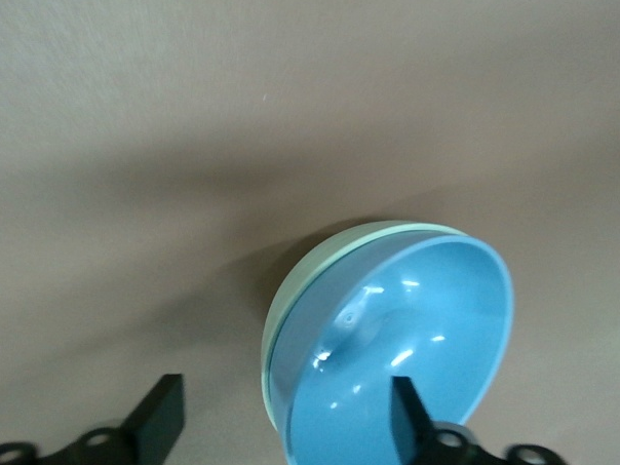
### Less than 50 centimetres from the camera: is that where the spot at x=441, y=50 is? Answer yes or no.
Yes.

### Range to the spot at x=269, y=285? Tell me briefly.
Depth: 21.7 centimetres.

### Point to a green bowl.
x=286, y=294

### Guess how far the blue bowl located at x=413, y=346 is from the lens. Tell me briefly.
Approximately 23.4 centimetres.

